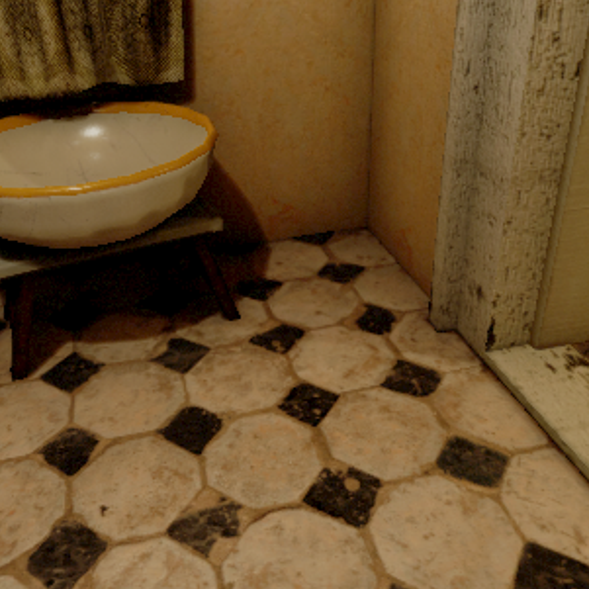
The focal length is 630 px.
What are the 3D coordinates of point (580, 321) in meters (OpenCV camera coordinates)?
(0.72, 0.06, 1.65)

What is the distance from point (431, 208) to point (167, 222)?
75cm

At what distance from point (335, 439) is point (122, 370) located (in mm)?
599

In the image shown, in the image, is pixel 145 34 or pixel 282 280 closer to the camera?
pixel 145 34

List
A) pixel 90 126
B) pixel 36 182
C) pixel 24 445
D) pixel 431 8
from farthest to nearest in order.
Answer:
1. pixel 90 126
2. pixel 36 182
3. pixel 431 8
4. pixel 24 445

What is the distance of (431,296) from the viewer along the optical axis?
1.78m

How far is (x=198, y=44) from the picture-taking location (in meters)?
1.84

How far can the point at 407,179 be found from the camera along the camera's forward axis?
1925mm

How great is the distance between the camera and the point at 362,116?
2.11 metres

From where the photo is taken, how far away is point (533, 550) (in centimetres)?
122

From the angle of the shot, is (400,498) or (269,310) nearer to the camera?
(400,498)

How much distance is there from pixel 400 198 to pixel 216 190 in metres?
0.62

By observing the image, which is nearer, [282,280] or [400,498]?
[400,498]

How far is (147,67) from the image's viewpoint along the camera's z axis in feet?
5.72

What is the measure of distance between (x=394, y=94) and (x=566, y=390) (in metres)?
0.98

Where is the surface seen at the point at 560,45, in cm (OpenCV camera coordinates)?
(54, -51, 126)

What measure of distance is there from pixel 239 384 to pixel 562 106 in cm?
99

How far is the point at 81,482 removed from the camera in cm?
135

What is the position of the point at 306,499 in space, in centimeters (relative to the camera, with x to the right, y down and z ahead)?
(2, 41, 131)

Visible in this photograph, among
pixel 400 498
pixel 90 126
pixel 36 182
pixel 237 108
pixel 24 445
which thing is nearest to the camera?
pixel 400 498

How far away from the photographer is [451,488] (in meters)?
1.34

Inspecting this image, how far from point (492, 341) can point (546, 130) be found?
1.81 feet

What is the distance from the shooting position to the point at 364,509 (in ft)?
4.24
